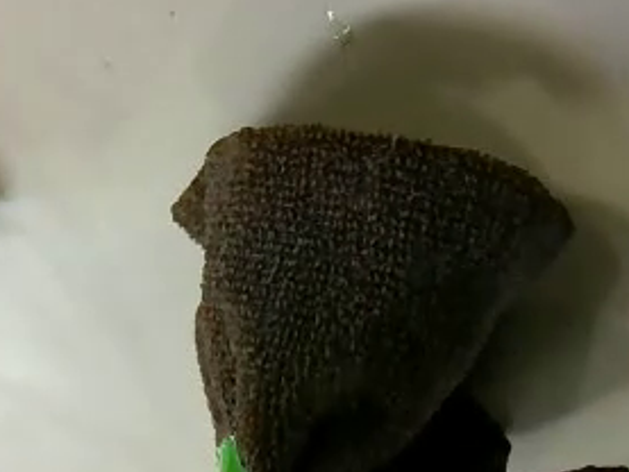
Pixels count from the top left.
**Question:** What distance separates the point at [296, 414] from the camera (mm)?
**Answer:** 121 mm, roughly.

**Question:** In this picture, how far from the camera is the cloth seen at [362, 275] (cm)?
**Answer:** Around 12.0 cm.

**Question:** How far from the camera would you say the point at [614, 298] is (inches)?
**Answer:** Maybe 6.7 in.

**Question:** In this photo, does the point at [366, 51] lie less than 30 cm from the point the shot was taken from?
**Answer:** yes

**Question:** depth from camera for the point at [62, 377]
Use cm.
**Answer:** Depth: 42.3 cm.

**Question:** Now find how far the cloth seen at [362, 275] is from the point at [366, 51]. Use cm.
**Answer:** Close to 6.8 cm.

